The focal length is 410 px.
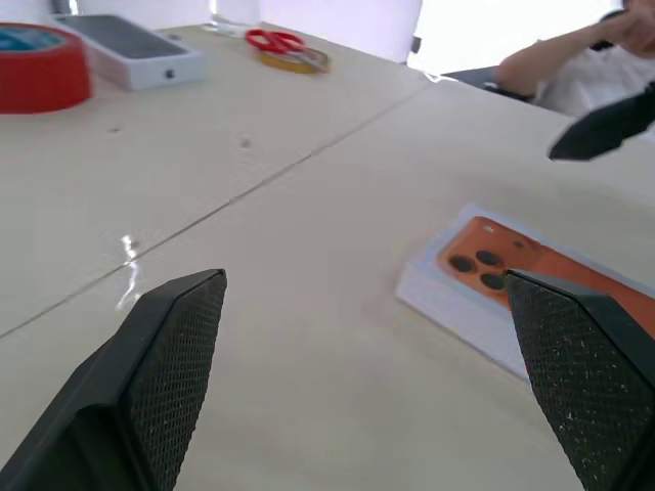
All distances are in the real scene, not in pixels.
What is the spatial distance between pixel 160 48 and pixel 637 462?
52.4 cm

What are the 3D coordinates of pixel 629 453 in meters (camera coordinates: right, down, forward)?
(0.046, 0.031, 0.061)

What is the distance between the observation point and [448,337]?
0.218m

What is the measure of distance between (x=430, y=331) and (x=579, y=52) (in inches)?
38.46

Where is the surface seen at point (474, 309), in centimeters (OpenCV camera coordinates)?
(7.7, 3.2, 21.1)

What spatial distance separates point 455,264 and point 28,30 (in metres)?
0.436

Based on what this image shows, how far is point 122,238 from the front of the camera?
240 mm

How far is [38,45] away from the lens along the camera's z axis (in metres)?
0.366

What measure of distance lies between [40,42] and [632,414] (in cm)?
48.4

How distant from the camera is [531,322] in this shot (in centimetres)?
9.0

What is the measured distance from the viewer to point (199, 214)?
27.0 cm

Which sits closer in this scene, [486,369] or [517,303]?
[517,303]

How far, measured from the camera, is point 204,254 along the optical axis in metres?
0.240

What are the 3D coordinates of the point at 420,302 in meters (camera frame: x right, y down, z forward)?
(0.052, 0.031, 0.228)

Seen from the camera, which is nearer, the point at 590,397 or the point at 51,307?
the point at 590,397

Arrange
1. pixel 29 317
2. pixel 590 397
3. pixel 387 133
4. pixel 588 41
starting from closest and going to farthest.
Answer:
1. pixel 590 397
2. pixel 29 317
3. pixel 387 133
4. pixel 588 41

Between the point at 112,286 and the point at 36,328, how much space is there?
1.49 inches

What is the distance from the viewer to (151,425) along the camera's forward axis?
0.062 meters

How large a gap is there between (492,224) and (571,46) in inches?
34.46

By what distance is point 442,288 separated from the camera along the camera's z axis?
216 millimetres

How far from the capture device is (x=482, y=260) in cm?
23.5

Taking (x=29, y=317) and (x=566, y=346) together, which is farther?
(x=29, y=317)

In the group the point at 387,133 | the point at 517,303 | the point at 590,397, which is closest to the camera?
the point at 590,397
